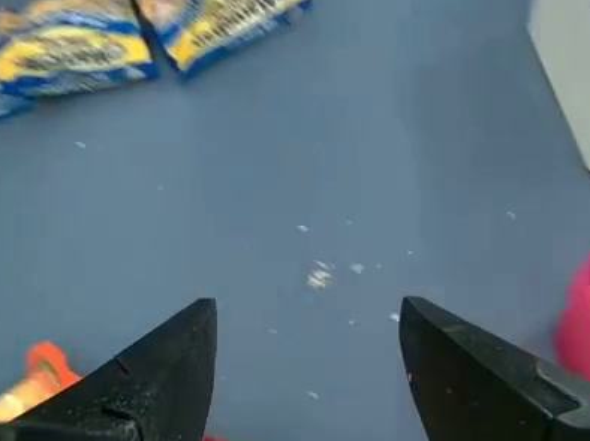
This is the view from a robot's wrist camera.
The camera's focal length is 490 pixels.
in the cam frame, jaws up or down toward the blue-yellow Maruchan packet located at (208, 12) up
What lateral offset do the fingertips have to make up to be aligned with the blue-yellow Maruchan packet located at (208, 12) in cm? Just the number. Use signs: + is right. -6.7
Robot, how far forward along the gripper's axis is the blue-yellow Maruchan packet located at (208, 12) from your fingertips in cm? Just the number. 35.0
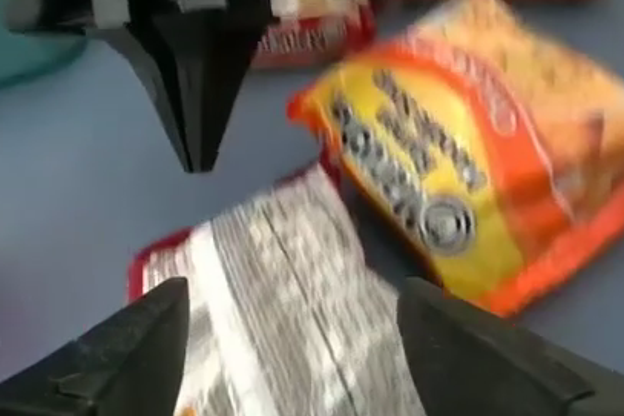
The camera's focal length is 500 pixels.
in the cam frame, jaws up or down toward the orange Maruchan packet located at (502, 146) up
What lateral offset do the fingertips have to make up to be aligned with the orange Maruchan packet located at (502, 146) in cm? Just the number. Positive means right. +8.2
Robot, how far forward along the gripper's axis is the orange Maruchan packet located at (502, 146) from your fingertips in cm? Just the number. 8.2
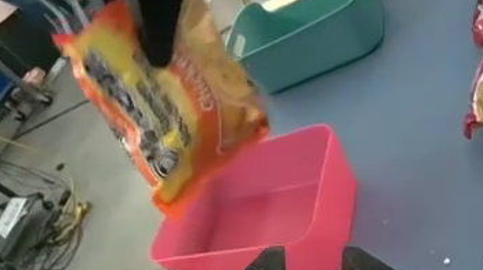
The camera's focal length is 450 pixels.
What lateral offset do the fingertips have to make up to be aligned with the pink bin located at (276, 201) in cm? Just the number. Use signs: + is right. -0.8
Robot, how far forward along the gripper's axis is the orange Maruchan packet located at (181, 112) from your fingertips in cm? Just the number. 19.7
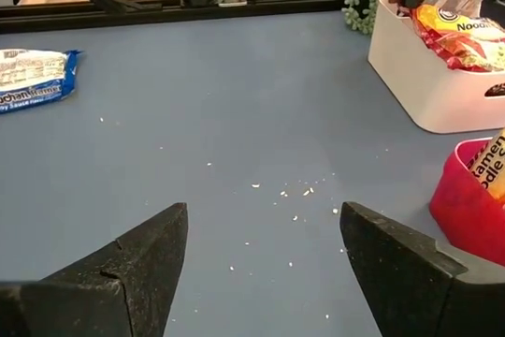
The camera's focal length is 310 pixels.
What lateral offset do the fingertips have to make up to be aligned with the white bin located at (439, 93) in cm? Just the number. Positive means right. +18.7
Robot, how far forward along the gripper's axis is the white bin from your fingertips in cm? Just the number. 21.9
